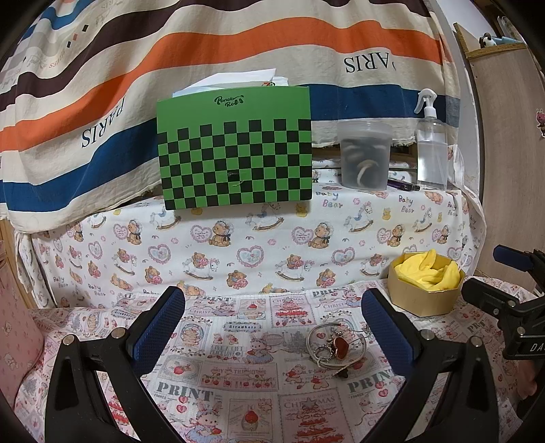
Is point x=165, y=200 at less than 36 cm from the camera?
Yes.
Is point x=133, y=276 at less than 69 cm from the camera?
Yes.
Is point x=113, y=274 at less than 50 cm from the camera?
Yes.
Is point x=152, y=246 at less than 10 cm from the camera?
No.
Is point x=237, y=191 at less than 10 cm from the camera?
No.
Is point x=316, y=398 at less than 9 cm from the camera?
No.
